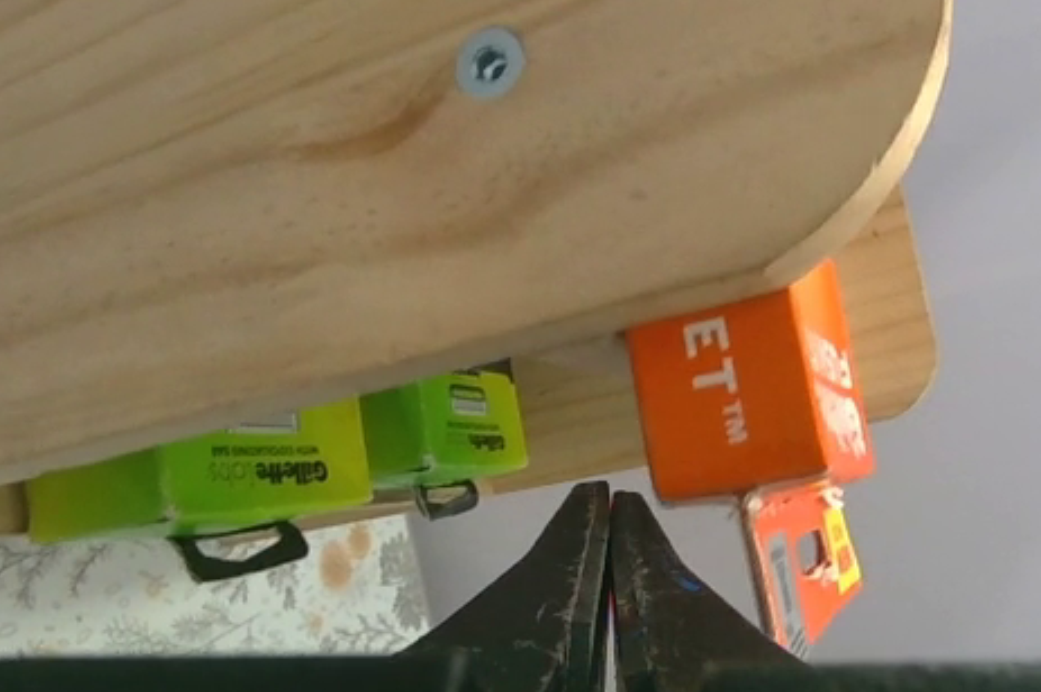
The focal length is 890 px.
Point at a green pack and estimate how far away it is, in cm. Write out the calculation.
Location: (286, 466)
Endpoints: (29, 519), (363, 450)
Apparent span = sqrt((363 - 29)**2 + (519 - 450)**2) = 341 px
Real span ~ 10.7 cm
Depth = focal length * real span / apparent span = 890 * 10.7 / 341 = 27.9 cm
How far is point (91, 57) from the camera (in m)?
0.136
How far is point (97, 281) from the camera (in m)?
0.135
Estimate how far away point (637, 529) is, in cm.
12.1
